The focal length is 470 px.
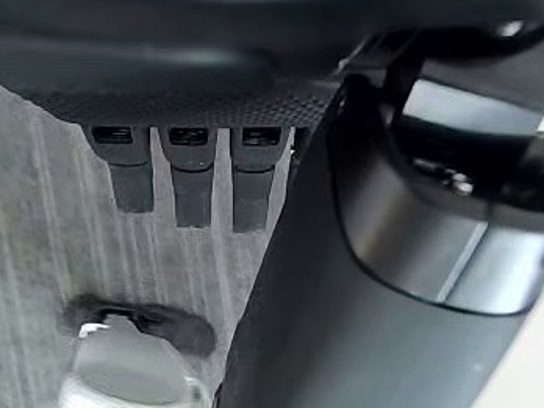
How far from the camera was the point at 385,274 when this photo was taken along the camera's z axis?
62mm

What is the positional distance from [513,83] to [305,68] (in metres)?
0.027

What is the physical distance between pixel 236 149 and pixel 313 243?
0.080m

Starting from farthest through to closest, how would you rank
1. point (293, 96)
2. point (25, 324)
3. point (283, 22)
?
1. point (25, 324)
2. point (293, 96)
3. point (283, 22)

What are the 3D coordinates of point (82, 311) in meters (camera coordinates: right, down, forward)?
(-0.225, 0.127, 0.541)

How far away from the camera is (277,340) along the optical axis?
74mm

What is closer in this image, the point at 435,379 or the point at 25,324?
the point at 435,379

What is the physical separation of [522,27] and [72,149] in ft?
1.765

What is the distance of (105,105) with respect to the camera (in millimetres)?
86

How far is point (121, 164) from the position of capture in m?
0.148

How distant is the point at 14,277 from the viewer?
526 millimetres

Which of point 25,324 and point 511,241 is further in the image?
point 25,324

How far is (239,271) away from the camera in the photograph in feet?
2.015

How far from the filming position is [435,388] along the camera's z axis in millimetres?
68

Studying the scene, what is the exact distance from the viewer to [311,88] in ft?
0.258

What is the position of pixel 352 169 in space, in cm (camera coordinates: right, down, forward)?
(1.0, -0.4, 6.2)

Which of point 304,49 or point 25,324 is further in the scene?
point 25,324

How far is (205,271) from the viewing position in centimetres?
59.9

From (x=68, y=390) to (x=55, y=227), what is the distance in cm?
29.1

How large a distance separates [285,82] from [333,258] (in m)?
0.029

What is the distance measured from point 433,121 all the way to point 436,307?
0.024 metres

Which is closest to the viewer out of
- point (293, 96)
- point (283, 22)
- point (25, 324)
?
point (283, 22)

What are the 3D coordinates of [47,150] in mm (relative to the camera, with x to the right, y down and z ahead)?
(-257, -61, 526)
